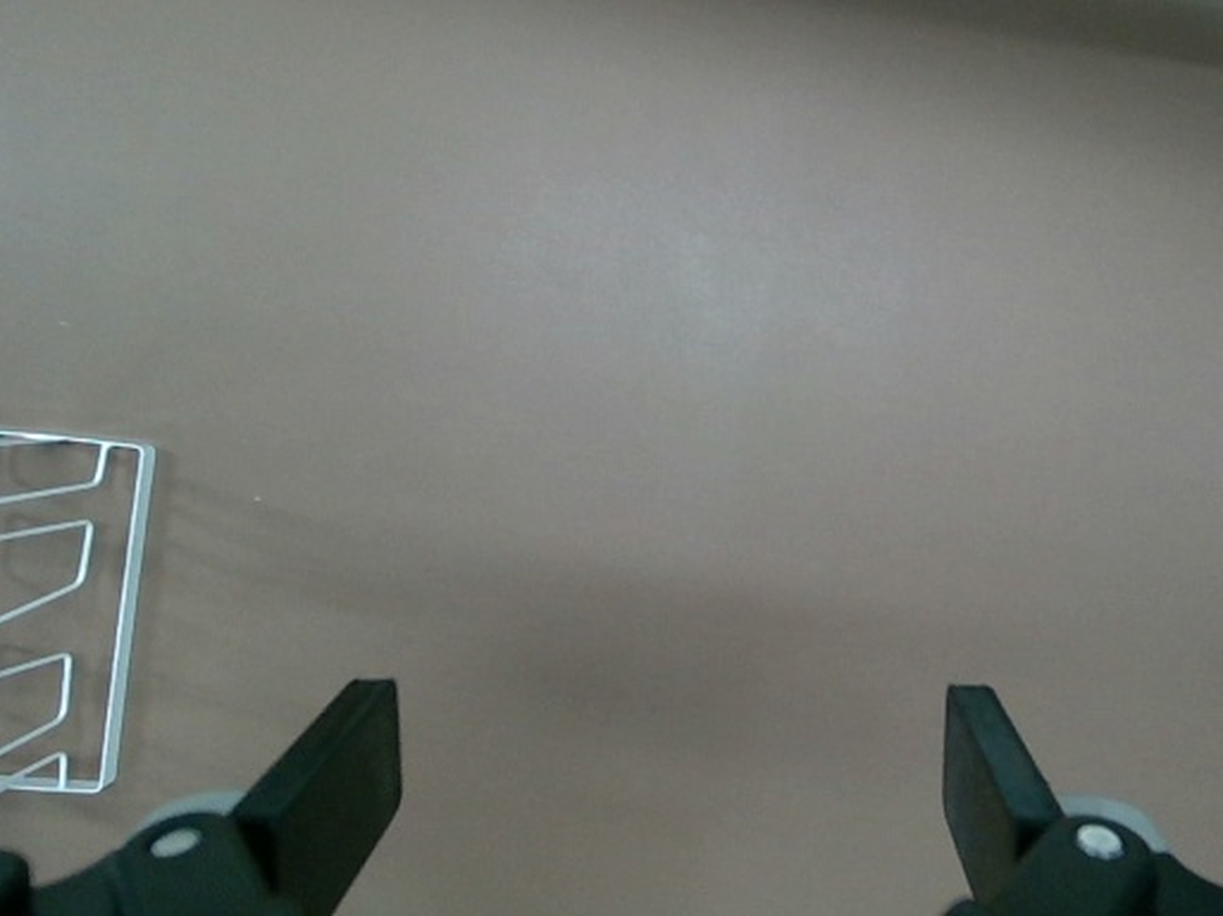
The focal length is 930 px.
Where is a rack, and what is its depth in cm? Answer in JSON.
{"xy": [58, 607], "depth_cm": 60.7}
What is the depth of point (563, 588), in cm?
61.9
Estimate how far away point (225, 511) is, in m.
0.61
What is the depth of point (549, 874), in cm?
61.3
